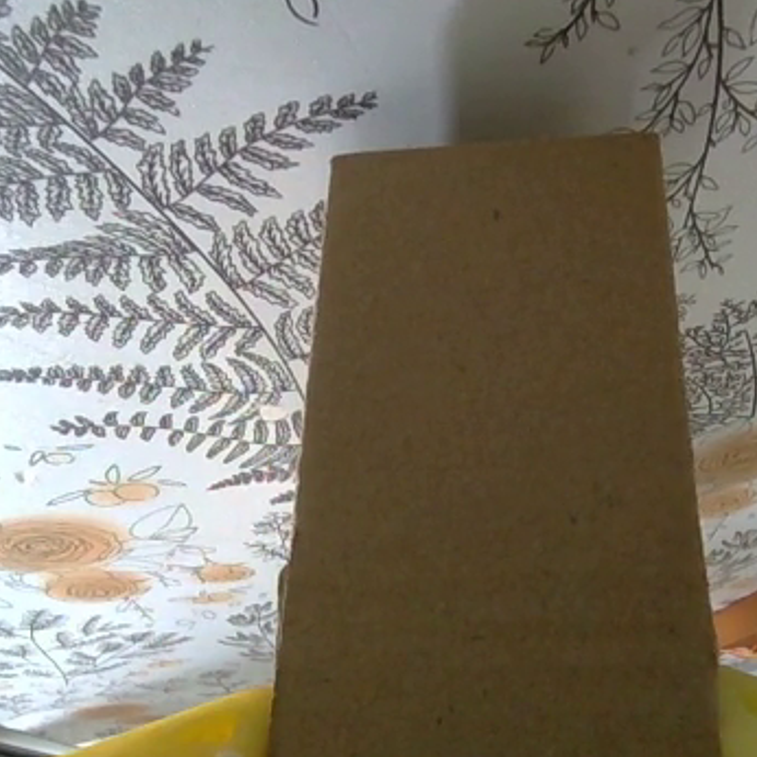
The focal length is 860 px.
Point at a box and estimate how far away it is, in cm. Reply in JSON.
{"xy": [495, 755], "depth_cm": 7.4}
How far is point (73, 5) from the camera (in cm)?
8.9
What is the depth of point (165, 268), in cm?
13.0
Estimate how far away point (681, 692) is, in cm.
7.5
